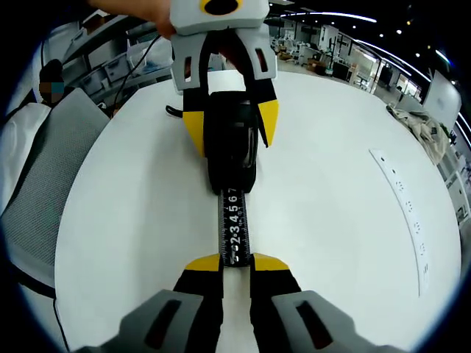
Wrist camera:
Estimate the black tape measure at (232, 215)'s real width, not how big it looks in the image. No need to be exact.

Around 1 in

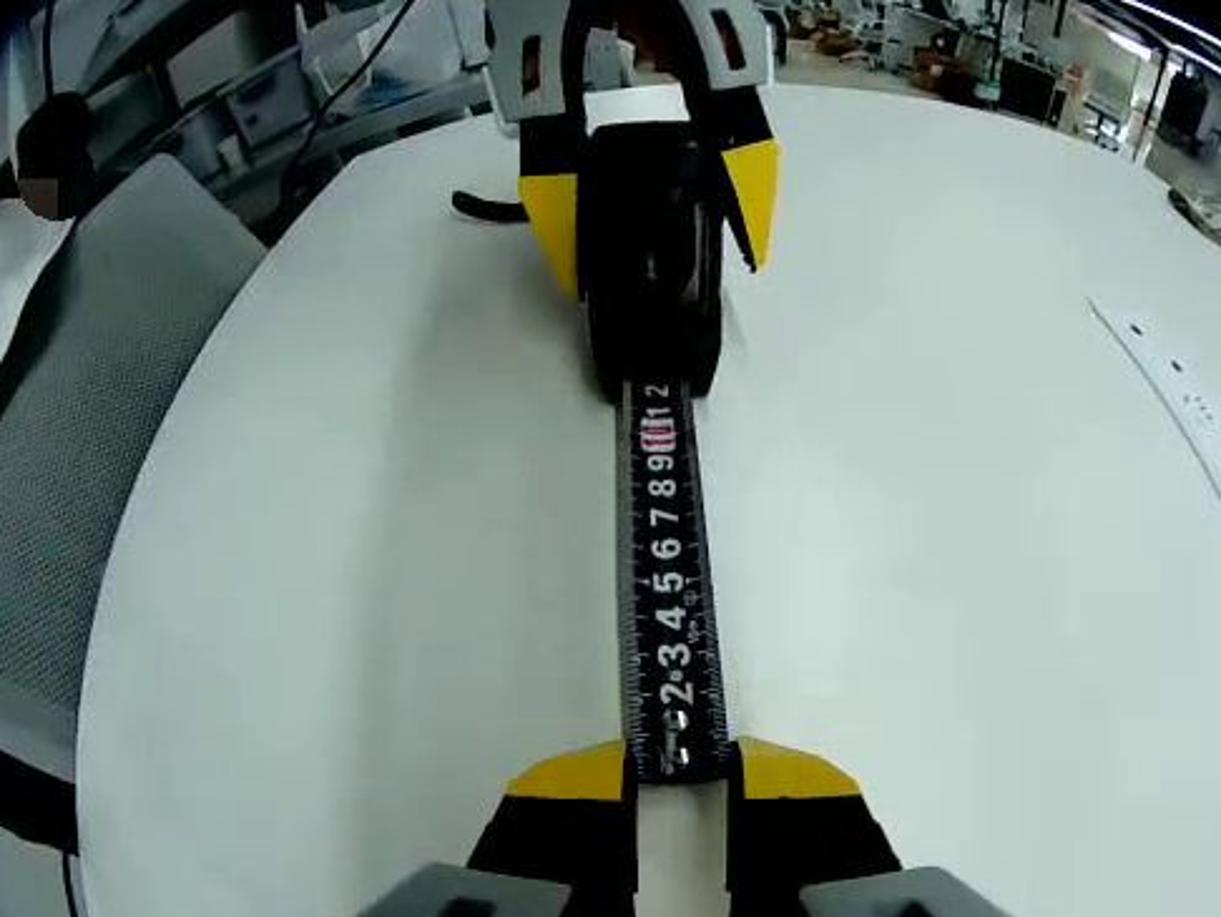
Estimate the tape measure's real width, not how big it looks in the image. No need to be exact.

Around 1 in

